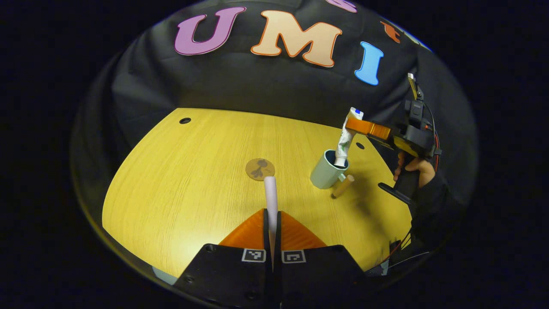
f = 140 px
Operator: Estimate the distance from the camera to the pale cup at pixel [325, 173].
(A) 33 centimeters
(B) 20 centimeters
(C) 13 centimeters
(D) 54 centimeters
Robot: A
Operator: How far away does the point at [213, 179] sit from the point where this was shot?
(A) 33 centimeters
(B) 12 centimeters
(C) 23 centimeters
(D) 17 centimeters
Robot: A
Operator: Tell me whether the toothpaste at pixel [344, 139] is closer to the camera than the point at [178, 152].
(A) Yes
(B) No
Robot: A
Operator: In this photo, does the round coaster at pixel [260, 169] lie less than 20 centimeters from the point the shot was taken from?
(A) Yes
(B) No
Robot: B
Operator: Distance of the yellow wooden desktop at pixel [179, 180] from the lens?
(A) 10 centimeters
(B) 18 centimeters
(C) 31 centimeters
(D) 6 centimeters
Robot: C
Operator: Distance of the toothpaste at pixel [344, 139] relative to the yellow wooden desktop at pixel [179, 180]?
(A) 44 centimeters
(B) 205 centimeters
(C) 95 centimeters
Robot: A
